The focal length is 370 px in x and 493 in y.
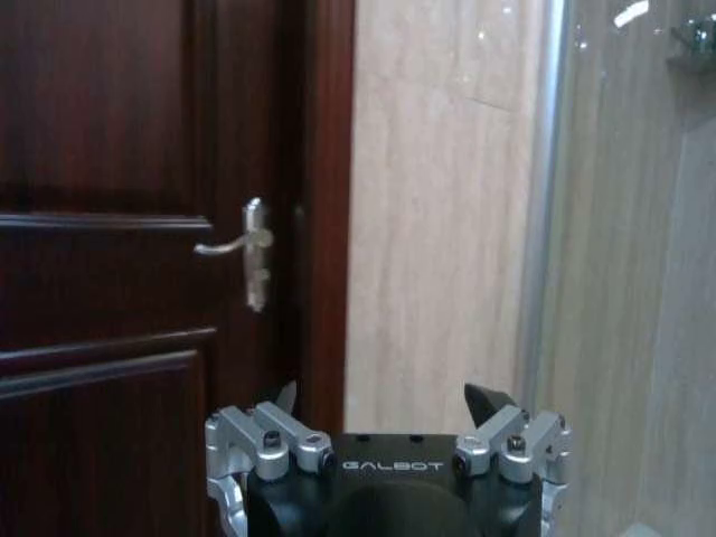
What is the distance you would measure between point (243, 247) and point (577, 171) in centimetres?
73.6

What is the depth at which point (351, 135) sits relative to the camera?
0.57m

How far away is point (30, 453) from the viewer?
1.644 feet

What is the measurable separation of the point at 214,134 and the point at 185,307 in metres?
0.21

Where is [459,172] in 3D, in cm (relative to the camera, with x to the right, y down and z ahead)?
(19.5, -14.6, 70.6)

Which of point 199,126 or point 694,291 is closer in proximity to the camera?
point 199,126

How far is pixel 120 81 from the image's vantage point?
1.665ft

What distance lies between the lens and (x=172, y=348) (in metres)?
0.57

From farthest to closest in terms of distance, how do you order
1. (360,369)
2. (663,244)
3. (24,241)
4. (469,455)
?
1. (663,244)
2. (360,369)
3. (24,241)
4. (469,455)

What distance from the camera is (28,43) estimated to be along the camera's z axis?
1.509ft

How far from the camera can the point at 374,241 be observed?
2.061 feet

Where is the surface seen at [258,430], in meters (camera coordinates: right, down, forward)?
(-0.040, 0.047, 0.145)

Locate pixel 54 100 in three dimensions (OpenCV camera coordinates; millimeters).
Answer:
(-396, -169, 476)

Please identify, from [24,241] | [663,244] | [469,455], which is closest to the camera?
[469,455]

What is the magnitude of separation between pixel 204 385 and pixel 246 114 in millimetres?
340

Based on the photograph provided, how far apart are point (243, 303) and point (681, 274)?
1.37m

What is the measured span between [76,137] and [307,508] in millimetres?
557

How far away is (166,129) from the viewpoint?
0.54m

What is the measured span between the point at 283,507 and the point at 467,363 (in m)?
0.70

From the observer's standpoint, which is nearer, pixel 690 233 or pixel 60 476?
pixel 60 476

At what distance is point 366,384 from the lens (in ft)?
2.13

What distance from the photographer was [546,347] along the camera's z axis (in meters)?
0.83

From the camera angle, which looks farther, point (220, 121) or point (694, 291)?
point (694, 291)
